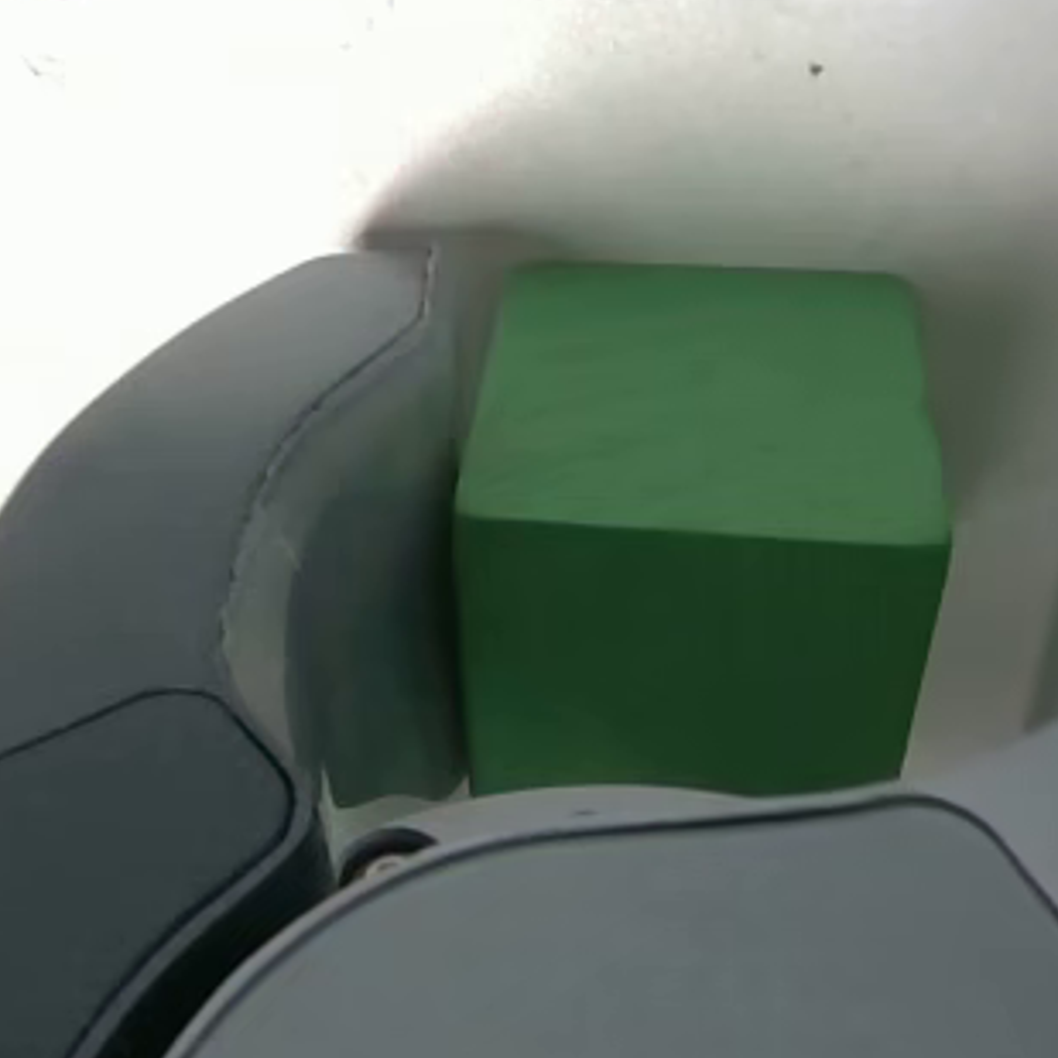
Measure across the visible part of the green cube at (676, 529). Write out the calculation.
True span: about 3.9 cm
Endpoints: (457, 529), (950, 529)
Apparent span = 950 - 457 = 493 px
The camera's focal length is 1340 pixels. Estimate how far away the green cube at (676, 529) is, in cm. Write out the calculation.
Depth = focal length * true span / apparent span = 1340 * 3.9 / 493 = 10.6 cm
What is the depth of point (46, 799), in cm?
7.1
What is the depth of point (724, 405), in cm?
11.7
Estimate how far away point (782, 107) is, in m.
0.126
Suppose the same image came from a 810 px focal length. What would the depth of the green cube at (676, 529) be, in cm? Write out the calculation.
Depth = focal length * true span / apparent span = 810 * 3.9 / 493 = 6.4 cm
